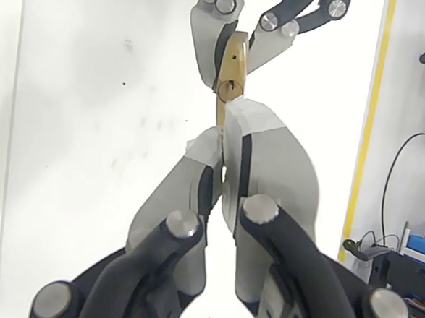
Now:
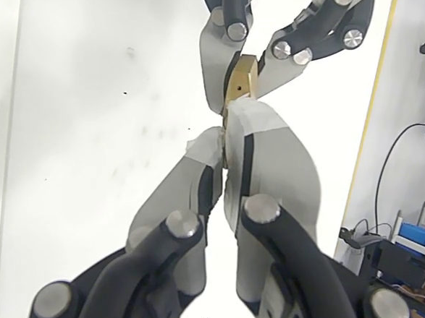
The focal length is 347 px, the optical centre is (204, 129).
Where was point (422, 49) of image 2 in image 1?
[422, 59]
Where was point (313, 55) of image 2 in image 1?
[300, 27]
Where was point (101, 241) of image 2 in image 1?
[100, 233]
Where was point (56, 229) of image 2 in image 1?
[56, 219]
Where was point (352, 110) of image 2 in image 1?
[349, 110]
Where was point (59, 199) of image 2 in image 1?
[59, 189]
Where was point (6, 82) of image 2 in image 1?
[7, 71]
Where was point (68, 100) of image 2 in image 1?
[67, 90]
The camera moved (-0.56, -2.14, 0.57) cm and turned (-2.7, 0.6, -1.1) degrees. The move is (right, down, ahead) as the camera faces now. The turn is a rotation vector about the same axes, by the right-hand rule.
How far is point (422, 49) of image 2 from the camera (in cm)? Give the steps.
Match in image 1: (422, 59)
Lens distortion: small
Without the rotation = (422, 59) rotated by (2.7, -0.6, 1.1) degrees = (421, 47)
Shift in y = 47 − 49 = -2 px, too small to triangulate
Depth by eye ≈ 247.3 cm
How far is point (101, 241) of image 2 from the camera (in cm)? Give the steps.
Match in image 1: (100, 233)
Lens distortion: small
Without the rotation = (100, 233) rotated by (2.7, -0.6, 1.1) degrees = (96, 214)
Shift in y = 214 − 241 = -27 px
Pixels from centre = 214 − 129 = 85 px
Depth = (focal length × move down − pixels from centre × move ahead) ÷ shift = (347 × (-2.14) − 85 × 0.57) ÷ (-27) = (-742.58 − 48.45) ÷ (-27) = -791.03 ÷ (-27) = 29.3 cm
